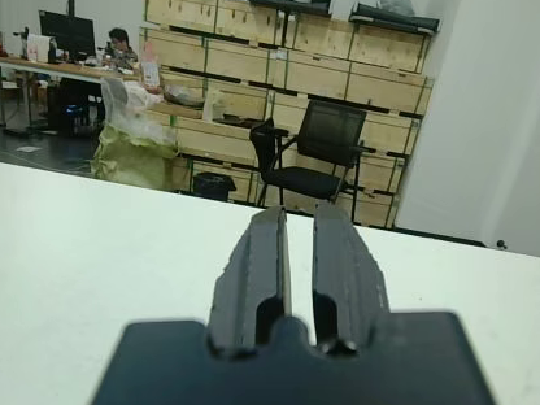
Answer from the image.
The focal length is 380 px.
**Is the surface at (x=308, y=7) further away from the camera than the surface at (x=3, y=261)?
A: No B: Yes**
B

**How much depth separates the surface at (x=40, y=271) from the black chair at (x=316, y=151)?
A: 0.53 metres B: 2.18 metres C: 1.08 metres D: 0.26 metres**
B

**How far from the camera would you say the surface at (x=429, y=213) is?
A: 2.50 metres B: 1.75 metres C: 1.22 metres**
A

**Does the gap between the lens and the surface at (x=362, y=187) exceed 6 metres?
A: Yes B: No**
B

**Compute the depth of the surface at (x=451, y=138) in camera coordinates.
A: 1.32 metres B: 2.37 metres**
B

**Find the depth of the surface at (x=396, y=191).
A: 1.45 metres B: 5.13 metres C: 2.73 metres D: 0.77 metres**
C

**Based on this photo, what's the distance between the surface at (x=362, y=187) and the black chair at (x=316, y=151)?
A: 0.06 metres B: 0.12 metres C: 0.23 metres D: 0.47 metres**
D

